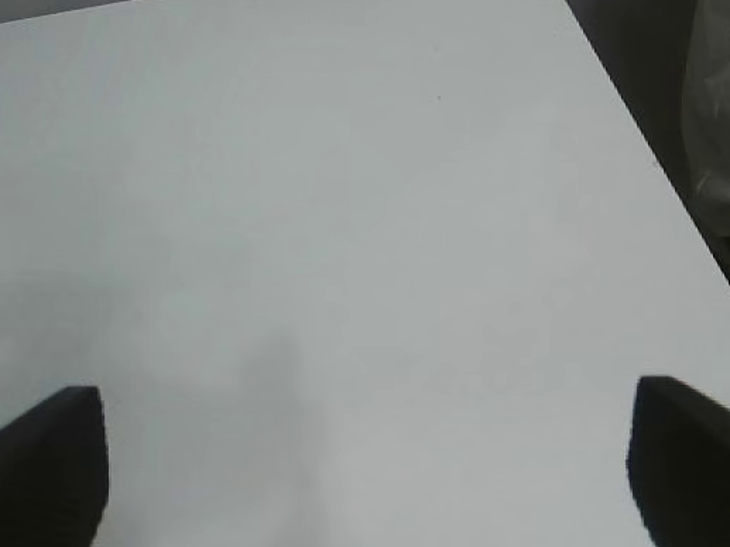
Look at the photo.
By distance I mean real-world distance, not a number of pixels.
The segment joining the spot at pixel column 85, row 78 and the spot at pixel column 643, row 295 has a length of 43.7cm.
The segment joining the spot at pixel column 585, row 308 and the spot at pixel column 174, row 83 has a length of 34.9cm.
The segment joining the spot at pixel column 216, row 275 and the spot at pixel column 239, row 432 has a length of 10.4cm.
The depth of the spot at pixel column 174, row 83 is 55.2cm.
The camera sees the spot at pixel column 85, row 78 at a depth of 56.2cm.
